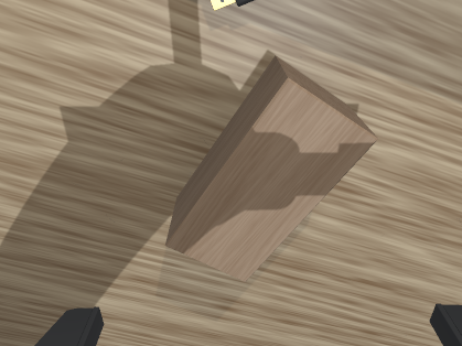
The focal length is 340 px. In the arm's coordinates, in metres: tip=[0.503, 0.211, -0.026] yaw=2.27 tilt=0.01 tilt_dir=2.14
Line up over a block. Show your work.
Block: pixel (266, 172)
Going straight down, the gripper lands at: (253, 188)
Error right in the image ≈ 0.006 m
Error up in the image ≈ 0.010 m
Image right, in the arm's axes = (cos(yaw), sin(yaw)) = (cos(2.27), sin(2.27)) = (-0.644, 0.765)
Image up, in the arm's axes = (-sin(yaw), cos(yaw)) = (-0.765, -0.644)
Move = error right × image right + error up × image up = 0.006 × (-0.644, 0.765) + 0.010 × (-0.765, -0.644) = (-0.012, -0.002) m
New position = tip + move = (0.503, 0.211) + (-0.012, -0.002) = (0.491, 0.209) m
Distance to move = √((-0.012)² + (-0.002)²) = 0.012 m
Lined up already (within 0.02 m)? 0.012 < 0.02, so yes
